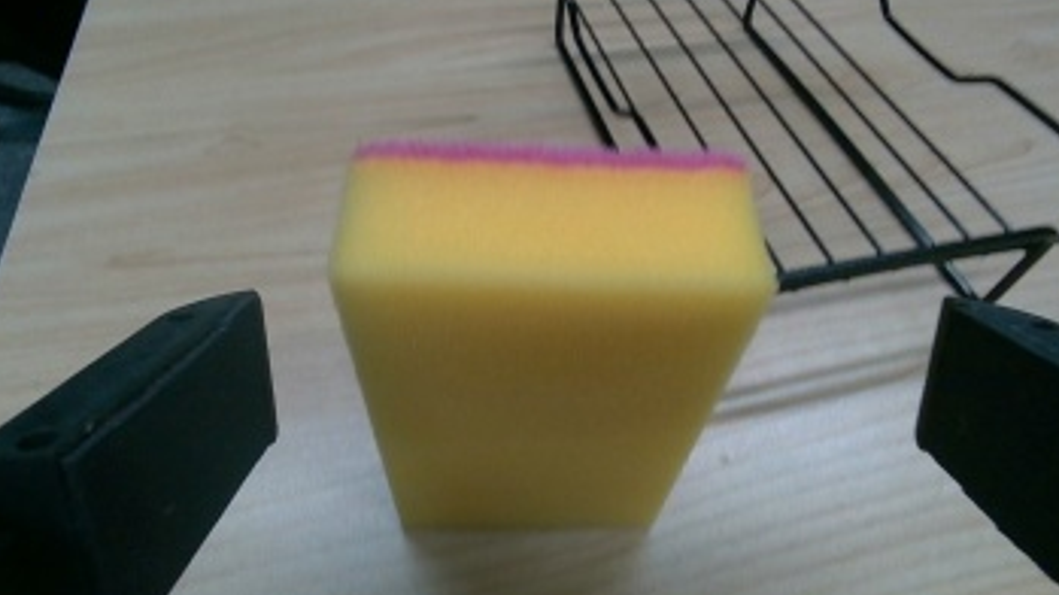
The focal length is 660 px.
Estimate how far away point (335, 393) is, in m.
0.205
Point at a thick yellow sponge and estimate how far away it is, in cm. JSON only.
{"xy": [553, 274], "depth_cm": 9.6}
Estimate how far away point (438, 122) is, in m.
0.288
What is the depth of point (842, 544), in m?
0.184
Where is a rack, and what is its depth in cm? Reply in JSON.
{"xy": [714, 68], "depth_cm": 32.8}
